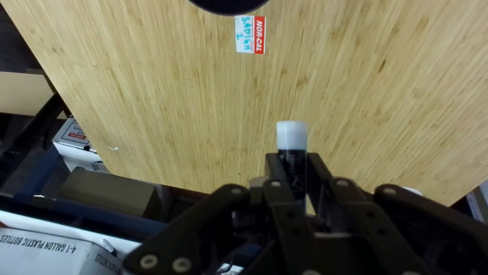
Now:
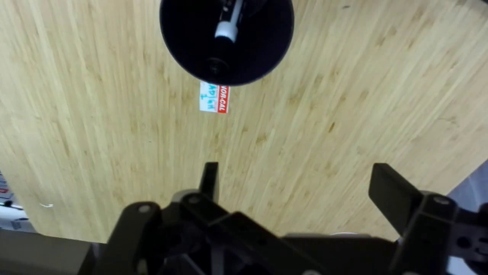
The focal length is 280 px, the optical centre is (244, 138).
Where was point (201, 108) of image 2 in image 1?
[238, 49]
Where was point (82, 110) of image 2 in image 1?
[130, 57]
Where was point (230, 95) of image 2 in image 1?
[266, 33]
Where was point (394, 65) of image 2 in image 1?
out of view
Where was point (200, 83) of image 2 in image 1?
[235, 21]
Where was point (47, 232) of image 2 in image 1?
[117, 172]
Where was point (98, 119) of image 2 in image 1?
[144, 65]
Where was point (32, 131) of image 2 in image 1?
[92, 79]
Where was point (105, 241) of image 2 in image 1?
[164, 183]
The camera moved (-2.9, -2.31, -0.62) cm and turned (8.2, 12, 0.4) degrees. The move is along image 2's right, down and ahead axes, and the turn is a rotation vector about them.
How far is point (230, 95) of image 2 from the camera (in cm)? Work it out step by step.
Same point in image 1: (266, 33)
Lens distortion: small
Without the rotation = (266, 33) rotated by (-8.2, -12, -0.4) degrees = (207, 76)
Shift in x = 207 − 230 = -23 px
Pixels from centre = 207 − 244 = -37 px
Depth = (focal length × move right − pixels from centre × move ahead) / shift = (280 × (-2.9) − (-37) × (-0.62)) / (-23) = (-812 − 22.94) / (-23) = -834.94 / (-23) = 36.3 cm
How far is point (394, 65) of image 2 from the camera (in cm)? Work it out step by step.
Same point in image 1: out of view, so can't triangulate
Depth by eye ≈ 33.1 cm
